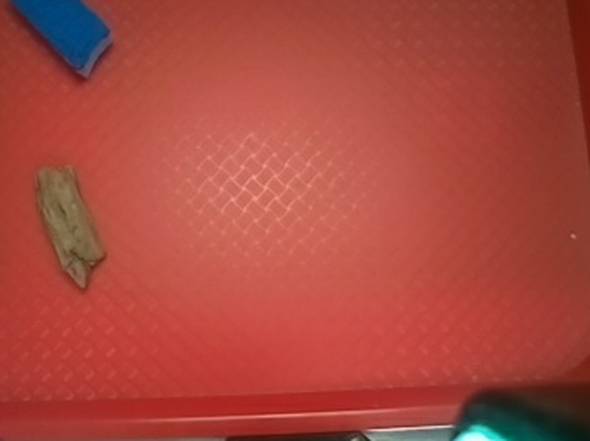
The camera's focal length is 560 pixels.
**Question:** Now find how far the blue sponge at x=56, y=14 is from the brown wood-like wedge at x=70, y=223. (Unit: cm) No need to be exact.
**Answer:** Looks like 11 centimeters.

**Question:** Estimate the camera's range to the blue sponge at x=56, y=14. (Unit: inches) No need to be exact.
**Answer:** Around 12 inches.

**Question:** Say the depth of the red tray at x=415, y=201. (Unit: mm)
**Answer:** It's 299 millimeters away.

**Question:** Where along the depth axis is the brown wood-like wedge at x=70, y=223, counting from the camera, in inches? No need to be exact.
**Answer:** 11 inches, roughly.

